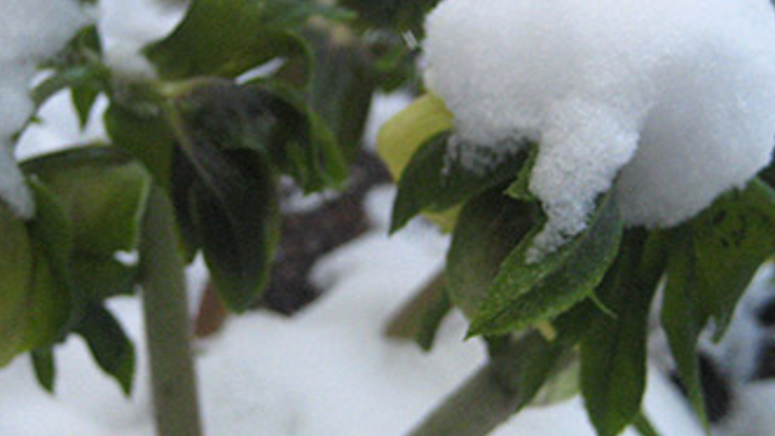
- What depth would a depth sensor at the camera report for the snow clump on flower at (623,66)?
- about 15.7 centimetres
